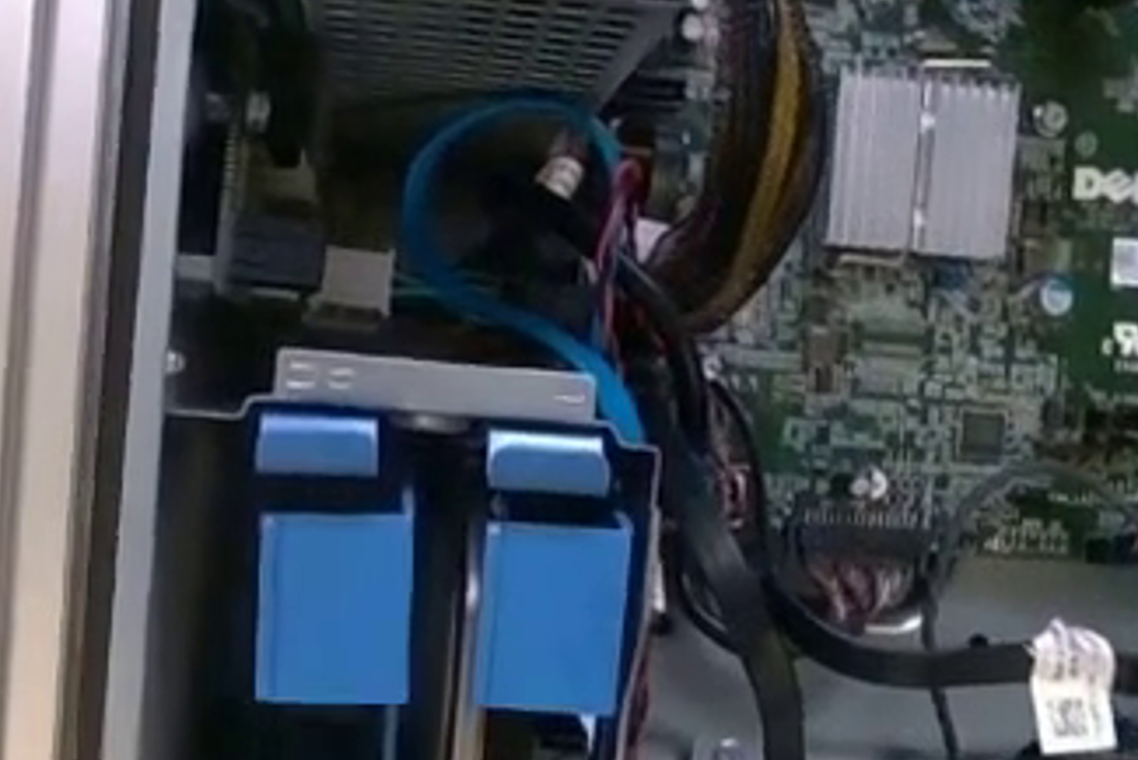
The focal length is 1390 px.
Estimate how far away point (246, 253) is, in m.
0.205
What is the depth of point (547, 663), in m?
0.193
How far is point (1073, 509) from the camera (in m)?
0.338
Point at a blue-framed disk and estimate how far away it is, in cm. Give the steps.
Position in the image: (558, 579)
Edges: (551, 713), (565, 434)
Span in pixels = sqrt((565 - 551)**2 + (713 - 434)**2) = 279 px
True span ~ 3.9 cm
Depth = focal length * true span / span in pixels = 1390 * 3.9 / 279 = 19.4 cm
